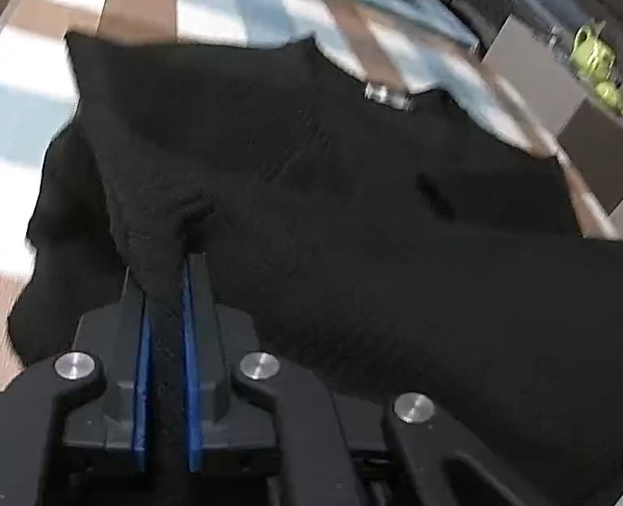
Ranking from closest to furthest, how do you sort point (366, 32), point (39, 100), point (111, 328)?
point (111, 328), point (39, 100), point (366, 32)

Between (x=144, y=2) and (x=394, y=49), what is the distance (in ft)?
1.274

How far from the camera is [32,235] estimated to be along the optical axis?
0.209m

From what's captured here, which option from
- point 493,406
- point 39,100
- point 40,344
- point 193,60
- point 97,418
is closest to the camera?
point 97,418

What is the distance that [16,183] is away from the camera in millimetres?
232

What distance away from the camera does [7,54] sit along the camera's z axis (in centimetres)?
28.6

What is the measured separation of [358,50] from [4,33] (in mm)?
444

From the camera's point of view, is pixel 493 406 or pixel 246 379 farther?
pixel 493 406

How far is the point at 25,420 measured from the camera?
2.54 inches

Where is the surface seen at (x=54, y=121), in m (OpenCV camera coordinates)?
(-0.158, -0.079, 0.274)

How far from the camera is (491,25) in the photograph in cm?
259.9

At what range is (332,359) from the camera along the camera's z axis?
0.658 feet

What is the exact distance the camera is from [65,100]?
0.289 meters

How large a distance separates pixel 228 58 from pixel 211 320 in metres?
0.321

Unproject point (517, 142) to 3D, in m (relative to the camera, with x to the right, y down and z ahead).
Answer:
(0.312, -0.140, 0.687)

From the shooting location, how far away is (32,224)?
21.0cm

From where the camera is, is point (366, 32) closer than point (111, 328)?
No

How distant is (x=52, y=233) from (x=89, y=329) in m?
0.134

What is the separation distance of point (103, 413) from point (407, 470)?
1.92 inches

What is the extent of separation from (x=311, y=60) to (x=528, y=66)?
0.967 meters

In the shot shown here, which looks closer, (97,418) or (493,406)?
(97,418)

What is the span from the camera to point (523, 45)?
3.927 ft

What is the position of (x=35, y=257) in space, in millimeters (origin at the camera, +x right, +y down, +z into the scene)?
(-123, 6, 202)
